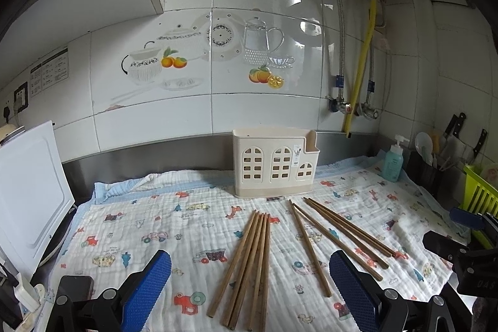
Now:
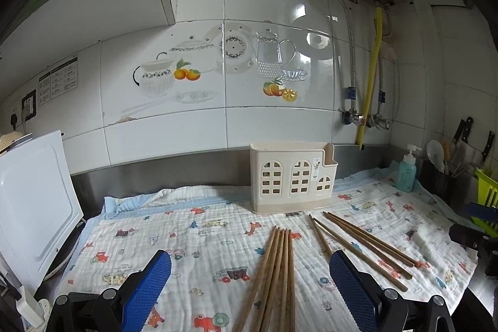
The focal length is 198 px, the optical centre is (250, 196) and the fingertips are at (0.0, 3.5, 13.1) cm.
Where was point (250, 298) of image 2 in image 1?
[226, 278]
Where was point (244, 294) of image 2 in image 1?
[221, 275]
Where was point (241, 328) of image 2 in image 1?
[216, 307]
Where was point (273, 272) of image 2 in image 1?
[249, 254]
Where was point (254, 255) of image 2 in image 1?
[233, 237]
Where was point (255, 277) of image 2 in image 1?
[232, 258]
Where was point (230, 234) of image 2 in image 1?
[212, 217]
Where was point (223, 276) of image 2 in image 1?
[202, 257]
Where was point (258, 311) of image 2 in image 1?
[232, 291]
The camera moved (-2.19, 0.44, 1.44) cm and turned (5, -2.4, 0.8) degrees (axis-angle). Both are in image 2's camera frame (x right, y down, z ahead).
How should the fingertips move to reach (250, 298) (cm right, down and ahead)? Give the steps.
Match in image 1: (226, 278)
Lens distortion: too large to triangulate
Estimated depth ≈ 24.1 cm
Right of the camera ≈ 0.1 cm
Down from the camera ≈ 13.6 cm
From the fingertips = (right, down, depth) − fingertips = (0.1, 13.6, 24.1) − (0.0, 3.5, 13.1) = (0.1, 10.1, 11.0) cm
Would the fingertips close on that exact spot? no
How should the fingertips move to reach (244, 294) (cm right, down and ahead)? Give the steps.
Match in image 1: (221, 275)
Lens distortion: too large to triangulate
Estimated depth ≈ 24.7 cm
Right of the camera ≈ -0.7 cm
Down from the camera ≈ 13.5 cm
From the fingertips = (right, down, depth) − fingertips = (-0.7, 13.5, 24.7) − (0.0, 3.5, 13.1) = (-0.7, 10.0, 11.6) cm
Would the fingertips close on that exact spot? no
